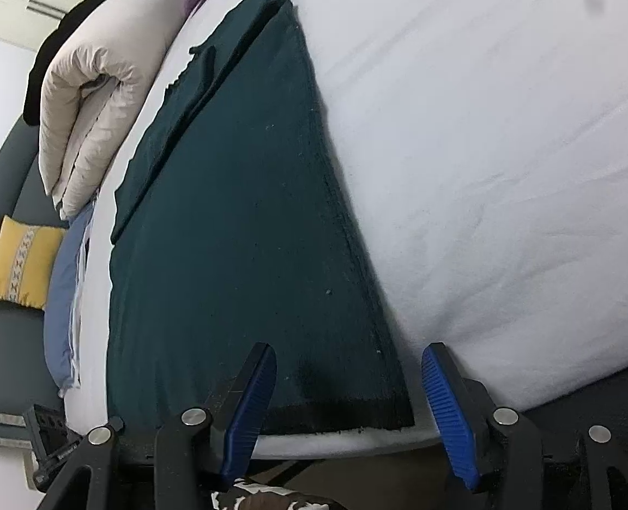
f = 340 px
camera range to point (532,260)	0.102 m
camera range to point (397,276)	0.141 m
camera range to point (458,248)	0.124 m
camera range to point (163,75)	0.695 m
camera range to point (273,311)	0.187 m
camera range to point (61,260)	1.073 m
